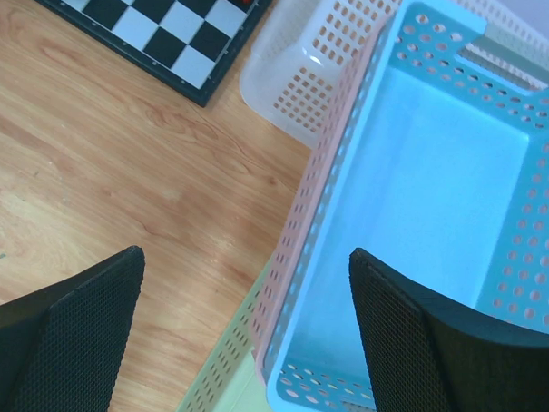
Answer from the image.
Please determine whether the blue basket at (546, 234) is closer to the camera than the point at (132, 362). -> yes
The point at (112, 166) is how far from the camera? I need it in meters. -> 0.411 m
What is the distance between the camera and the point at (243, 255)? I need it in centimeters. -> 44.4 cm
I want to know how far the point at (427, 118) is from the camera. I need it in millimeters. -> 356 mm
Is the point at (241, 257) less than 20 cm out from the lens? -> no
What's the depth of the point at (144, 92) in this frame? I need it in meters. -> 0.425 m
